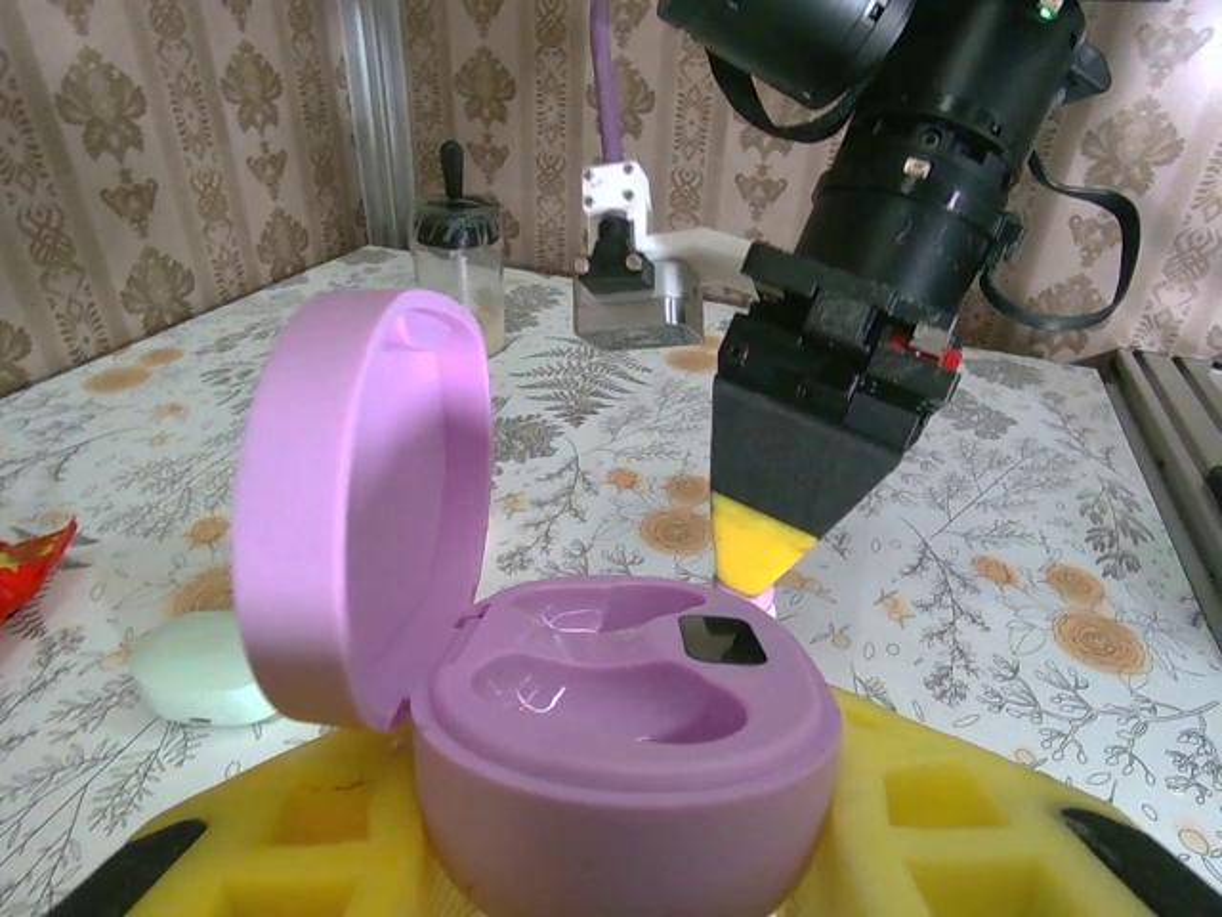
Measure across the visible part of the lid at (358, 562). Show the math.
Physical size ~ 3.5 cm
Edges: (351, 727), (372, 292)
Size in the image = sqrt((372 - 351)**2 + (727 - 292)**2) = 436 px
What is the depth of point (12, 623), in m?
0.318
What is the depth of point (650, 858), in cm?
5.2
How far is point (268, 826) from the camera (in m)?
0.061
